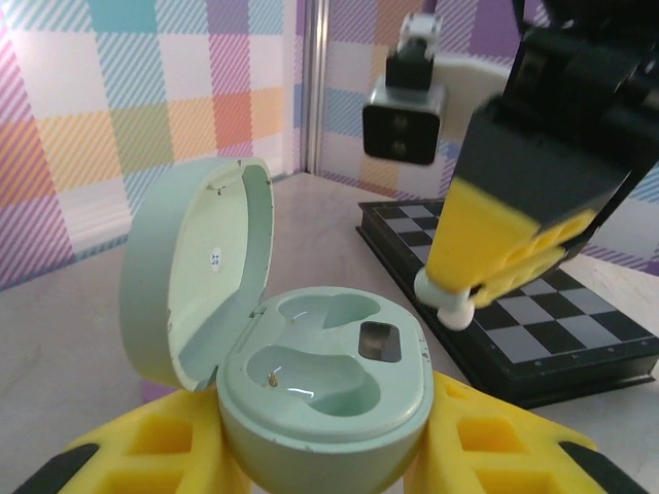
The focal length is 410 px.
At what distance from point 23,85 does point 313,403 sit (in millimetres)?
522

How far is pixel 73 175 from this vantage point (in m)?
0.50

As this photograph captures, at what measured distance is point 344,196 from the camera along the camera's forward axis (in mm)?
750

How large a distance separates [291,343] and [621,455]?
1.182ft

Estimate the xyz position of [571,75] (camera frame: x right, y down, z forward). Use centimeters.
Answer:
(9.0, -6.3, 14.6)

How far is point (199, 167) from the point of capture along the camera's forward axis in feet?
0.22

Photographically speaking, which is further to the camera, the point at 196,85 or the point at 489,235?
the point at 196,85

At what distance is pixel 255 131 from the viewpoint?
0.75 m

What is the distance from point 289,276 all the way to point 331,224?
163mm

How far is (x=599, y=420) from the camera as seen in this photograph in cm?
33.8

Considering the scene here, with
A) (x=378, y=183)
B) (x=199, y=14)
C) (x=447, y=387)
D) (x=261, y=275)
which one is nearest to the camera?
(x=447, y=387)

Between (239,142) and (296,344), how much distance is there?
69.5cm

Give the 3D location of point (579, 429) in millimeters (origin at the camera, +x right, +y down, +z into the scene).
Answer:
(210, 149, 328)

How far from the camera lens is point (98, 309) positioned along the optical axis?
1.397ft

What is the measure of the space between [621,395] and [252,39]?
2.293 ft

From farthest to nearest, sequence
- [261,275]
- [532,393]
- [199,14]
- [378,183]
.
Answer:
[378,183], [199,14], [532,393], [261,275]

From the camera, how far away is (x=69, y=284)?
460mm

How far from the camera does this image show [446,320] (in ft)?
0.53

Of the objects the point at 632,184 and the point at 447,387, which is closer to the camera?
the point at 447,387

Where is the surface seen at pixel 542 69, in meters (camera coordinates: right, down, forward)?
(0.087, -0.071, 0.159)

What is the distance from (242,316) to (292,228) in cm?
51.9

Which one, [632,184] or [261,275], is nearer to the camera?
[261,275]

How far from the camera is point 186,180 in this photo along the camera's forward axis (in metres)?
0.06
